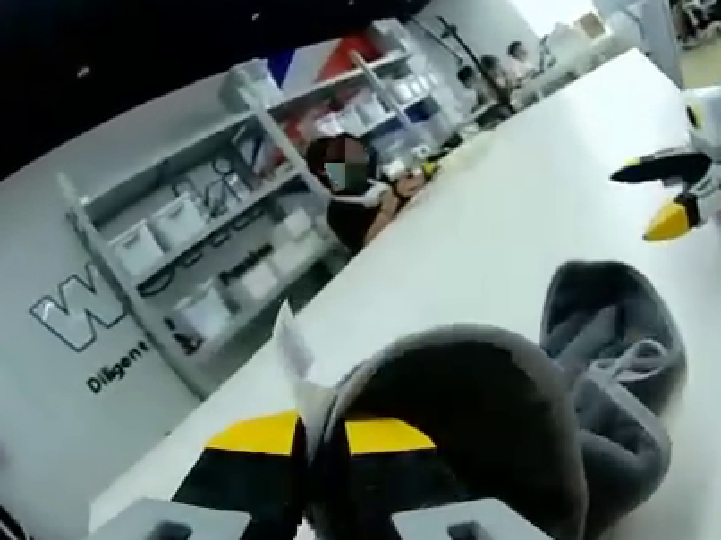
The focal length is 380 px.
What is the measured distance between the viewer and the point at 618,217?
462mm

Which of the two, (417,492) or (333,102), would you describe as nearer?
(417,492)

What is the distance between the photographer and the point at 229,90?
9.023 ft

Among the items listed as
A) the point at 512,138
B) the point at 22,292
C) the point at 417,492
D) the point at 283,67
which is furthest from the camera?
the point at 283,67

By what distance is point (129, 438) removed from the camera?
205.4 cm

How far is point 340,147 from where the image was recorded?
173.7 cm

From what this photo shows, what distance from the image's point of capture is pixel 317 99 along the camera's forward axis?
135.33 inches

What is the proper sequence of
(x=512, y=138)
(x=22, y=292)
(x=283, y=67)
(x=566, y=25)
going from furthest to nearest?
(x=283, y=67), (x=566, y=25), (x=22, y=292), (x=512, y=138)

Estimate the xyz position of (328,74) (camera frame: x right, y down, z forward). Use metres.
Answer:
(-0.346, -2.364, 4.156)

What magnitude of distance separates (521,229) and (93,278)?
8.571 ft

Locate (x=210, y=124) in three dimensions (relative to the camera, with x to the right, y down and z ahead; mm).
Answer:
(-1325, -1299, 3020)

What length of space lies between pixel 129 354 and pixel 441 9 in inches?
254.72

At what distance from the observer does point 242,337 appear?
2.677 m

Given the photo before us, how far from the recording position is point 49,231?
1.999 metres

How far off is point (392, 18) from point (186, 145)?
163.27 inches

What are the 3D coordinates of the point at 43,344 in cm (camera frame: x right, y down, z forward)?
(-205.8, 54.4, 182.6)

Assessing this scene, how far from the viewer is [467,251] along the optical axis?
76.1 centimetres

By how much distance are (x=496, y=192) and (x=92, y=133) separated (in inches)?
117.10

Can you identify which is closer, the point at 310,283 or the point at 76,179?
the point at 76,179

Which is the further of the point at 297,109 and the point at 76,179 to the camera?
the point at 297,109

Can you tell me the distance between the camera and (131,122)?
256.2 centimetres

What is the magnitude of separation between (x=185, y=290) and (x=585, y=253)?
2650 mm

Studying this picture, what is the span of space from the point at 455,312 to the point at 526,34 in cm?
599.1
